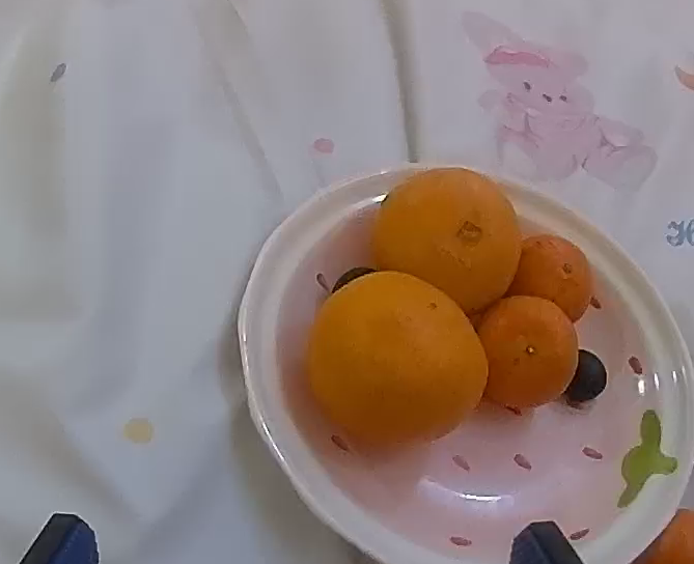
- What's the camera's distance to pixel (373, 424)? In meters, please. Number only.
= 0.212
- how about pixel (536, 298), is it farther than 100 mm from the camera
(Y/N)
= Y.
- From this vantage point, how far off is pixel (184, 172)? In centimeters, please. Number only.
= 28.6
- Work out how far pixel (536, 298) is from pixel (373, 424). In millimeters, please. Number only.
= 91
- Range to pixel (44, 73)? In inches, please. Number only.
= 11.1
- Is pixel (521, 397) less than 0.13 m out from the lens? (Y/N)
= N.
